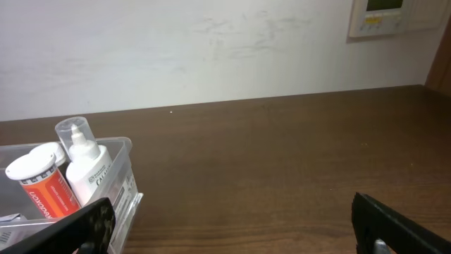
What's the spacing between the jaw tips and the red-orange bottle at (41,184), in cm? Leave out the unit.
=> 18.8
From fingertips to the white bottle at (86,168), what's the distance, in cm? Leave out the unit.
=> 21.0
